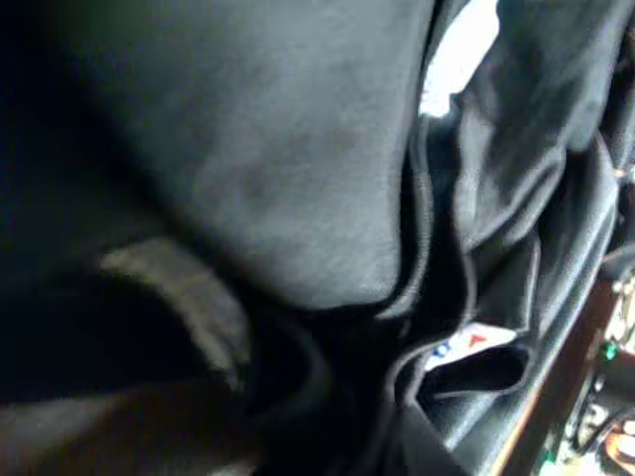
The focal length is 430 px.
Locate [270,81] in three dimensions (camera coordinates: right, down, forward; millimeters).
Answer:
(-7, -24, 67)

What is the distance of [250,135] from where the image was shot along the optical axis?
6.9cm

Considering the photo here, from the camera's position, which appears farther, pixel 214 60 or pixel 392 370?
pixel 392 370

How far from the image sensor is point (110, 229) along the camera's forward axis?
0.066 metres

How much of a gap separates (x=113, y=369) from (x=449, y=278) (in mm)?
75

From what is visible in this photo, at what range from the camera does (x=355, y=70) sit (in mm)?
74

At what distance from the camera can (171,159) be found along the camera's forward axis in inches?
2.59

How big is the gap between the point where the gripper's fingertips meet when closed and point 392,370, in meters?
0.010

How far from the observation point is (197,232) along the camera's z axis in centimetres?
7.2

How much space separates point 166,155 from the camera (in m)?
0.065

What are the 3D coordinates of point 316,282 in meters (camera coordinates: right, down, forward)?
(0.000, 0.009, 0.085)

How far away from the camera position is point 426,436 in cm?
6.2

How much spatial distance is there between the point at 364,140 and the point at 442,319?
0.050 m

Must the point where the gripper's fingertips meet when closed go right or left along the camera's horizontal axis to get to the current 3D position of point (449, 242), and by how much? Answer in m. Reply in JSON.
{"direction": "right", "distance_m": 0.025}

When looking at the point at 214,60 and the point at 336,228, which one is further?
the point at 336,228

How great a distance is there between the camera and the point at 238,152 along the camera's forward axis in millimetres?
69

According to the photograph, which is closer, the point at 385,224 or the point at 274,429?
the point at 274,429

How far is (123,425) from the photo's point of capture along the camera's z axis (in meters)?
0.063

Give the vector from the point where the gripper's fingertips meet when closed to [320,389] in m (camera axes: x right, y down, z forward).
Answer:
(-0.008, -0.006, -0.015)

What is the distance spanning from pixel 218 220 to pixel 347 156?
26 millimetres

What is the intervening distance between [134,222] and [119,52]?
0.079 feet

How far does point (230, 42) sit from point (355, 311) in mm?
57

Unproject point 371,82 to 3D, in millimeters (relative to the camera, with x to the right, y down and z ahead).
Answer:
(10, -28, 76)

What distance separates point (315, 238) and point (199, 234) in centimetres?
2.1
